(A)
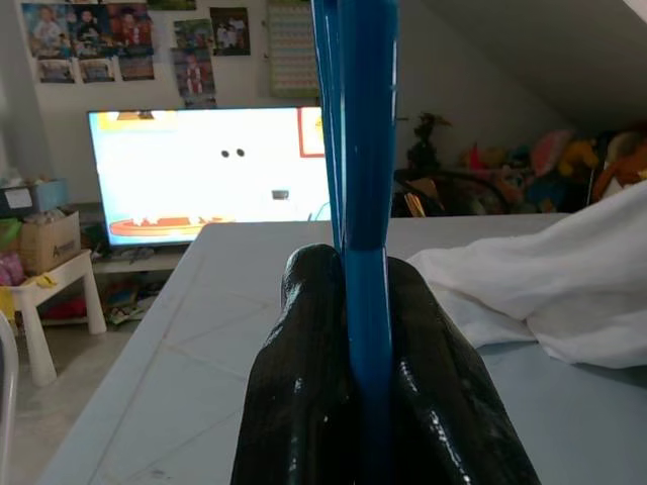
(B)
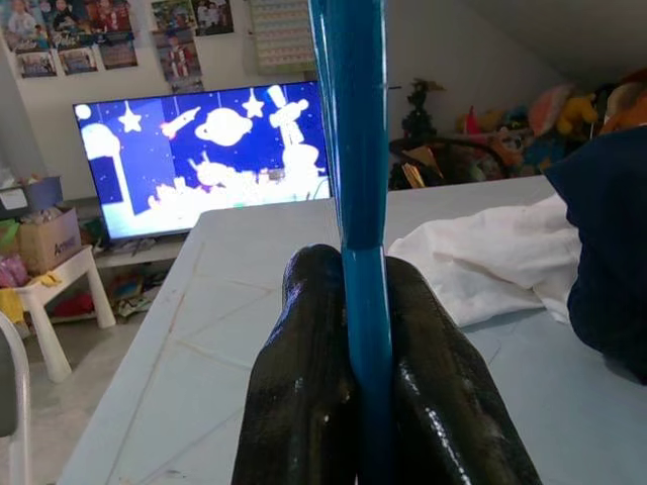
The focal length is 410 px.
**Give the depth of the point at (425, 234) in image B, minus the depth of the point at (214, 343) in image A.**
64 mm.

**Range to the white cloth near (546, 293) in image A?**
346 mm.

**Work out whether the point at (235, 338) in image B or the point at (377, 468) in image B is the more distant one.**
The point at (235, 338) in image B.

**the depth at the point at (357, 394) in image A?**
62 mm.

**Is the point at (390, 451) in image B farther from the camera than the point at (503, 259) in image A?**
No.

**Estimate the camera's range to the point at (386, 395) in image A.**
62 mm.

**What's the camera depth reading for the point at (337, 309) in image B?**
70 mm.

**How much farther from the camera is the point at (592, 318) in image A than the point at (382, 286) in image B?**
252 mm.

